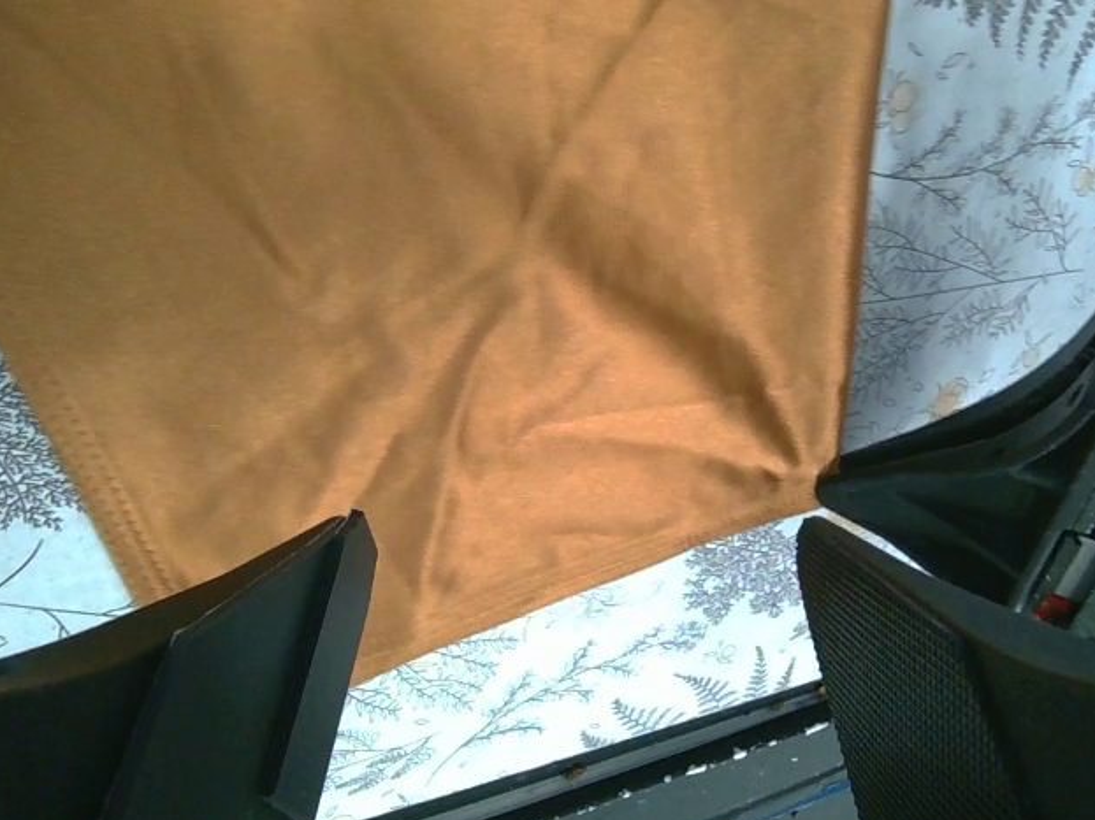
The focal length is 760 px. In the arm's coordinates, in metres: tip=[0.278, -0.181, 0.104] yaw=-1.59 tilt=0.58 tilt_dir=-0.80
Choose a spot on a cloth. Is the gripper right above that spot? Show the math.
Cloth: pixel (294, 215)
Going straight down, the gripper lands at: (453, 363)
Gap right in the picture ≈ -0.037 m
Gap up in the picture ≈ 0.047 m
Picture right, in the arm's axes = (cos(yaw), sin(yaw)) = (cos(-1.59), sin(-1.59)) = (-0.019, -1.000)
Picture up, in the arm's axes = (-sin(yaw), cos(yaw)) = (1.000, -0.019)
Move = gap right × picture right + gap up × picture up = -0.037 × (-0.019, -1.000) + 0.047 × (1.000, -0.019) = (0.048, 0.036) m
Goal = tip + move = (0.278, -0.181) + (0.048, 0.036) = (0.326, -0.145) m
Distance to move = √(0.048² + 0.036²) = 0.060 m
Lined up (within 0.02 m)? 0.060 ≥ 0.02, so no
